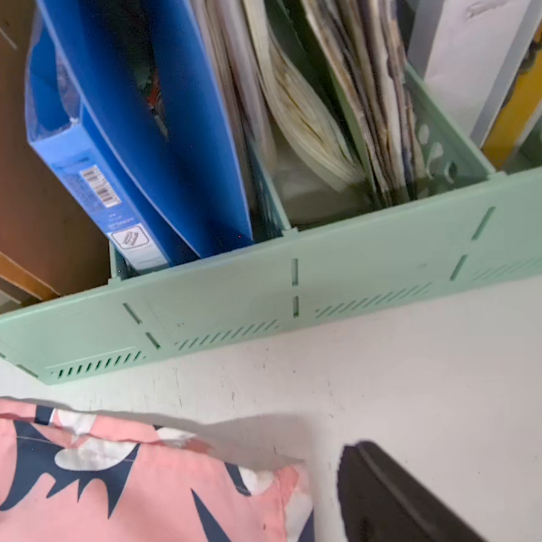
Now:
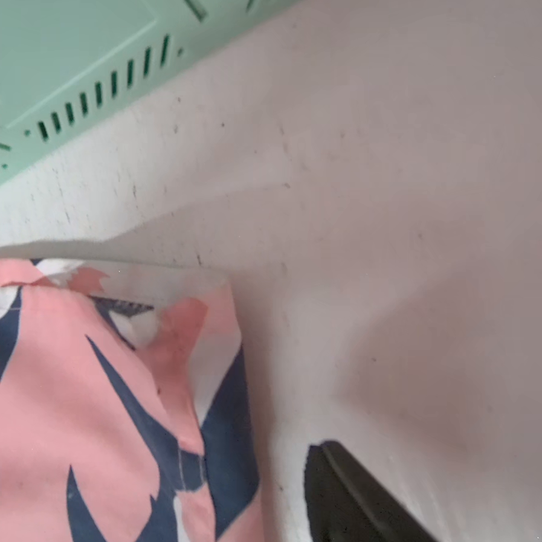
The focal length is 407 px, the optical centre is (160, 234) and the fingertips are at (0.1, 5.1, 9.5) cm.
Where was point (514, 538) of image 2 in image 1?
out of view
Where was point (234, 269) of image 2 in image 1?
[298, 461]
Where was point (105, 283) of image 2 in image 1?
[211, 453]
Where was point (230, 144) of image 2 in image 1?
[298, 383]
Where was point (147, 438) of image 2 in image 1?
out of view
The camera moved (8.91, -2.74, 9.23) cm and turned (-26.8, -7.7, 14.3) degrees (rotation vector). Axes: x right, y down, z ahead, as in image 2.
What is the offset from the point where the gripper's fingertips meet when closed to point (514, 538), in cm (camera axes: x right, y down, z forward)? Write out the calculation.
In image 1: out of view, so can't triangulate
Estimated depth ≈ 9.3 cm
Right of the camera ≈ 8.1 cm
Down from the camera ≈ 6.5 cm
Offset = (right, down, depth) - fingertips = (8.1, 6.5, 9.3) - (0.1, 5.1, 9.5) = (8.0, 1.4, -0.2) cm
Is that point where the fingertips would close? no
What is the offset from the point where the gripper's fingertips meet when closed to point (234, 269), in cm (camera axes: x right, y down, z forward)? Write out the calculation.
In image 1: (298, 461)
Lens distortion: small
Corrected for the turn = (298, 461) rotated by (26.8, 7.7, -14.3) degrees = (370, 215)
Parallax in x = 370 - 234 = 136 px
Pixels from centre = 370 - 160 = 210 px
Depth = (focal length × move right - pixels from centre × move ahead) / parallax = (407 × 8.91 - 210 × 9.23) / 136 = (3626.37 - 1938.3) / 136 = 1688.07 / 136 = 12.4 cm
Right of the camera = (x - centre x) × depth / focal length = (234 - 160) × 12.4 / 407 = 2.3 cm
Down from the camera = (y - centre y) × depth / focal length = (269 - 234) × 12.4 / 407 = 1.1 cm
Offset = (right, down, depth) - fingertips = (2.3, 1.1, 12.4) - (0.1, 5.1, 9.5) = (2.2, -4.0, 2.9) cm
Is that point where the fingertips would close? no
